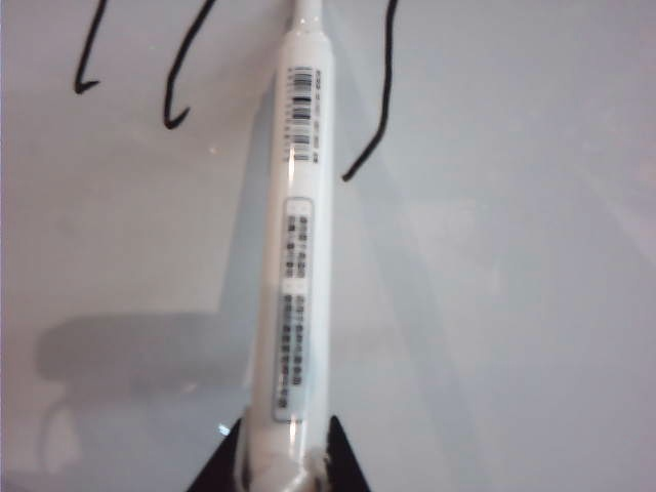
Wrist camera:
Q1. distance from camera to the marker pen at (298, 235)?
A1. 4.0 inches.

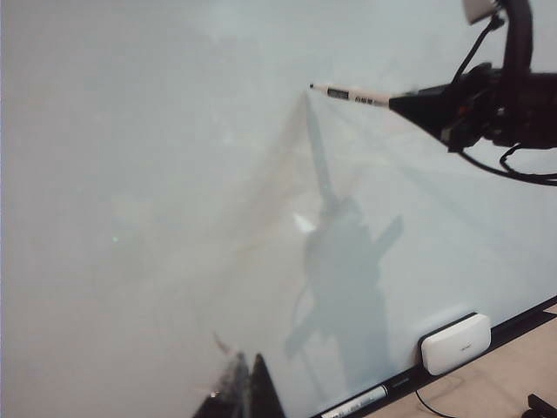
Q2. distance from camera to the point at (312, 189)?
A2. 19.6 inches.

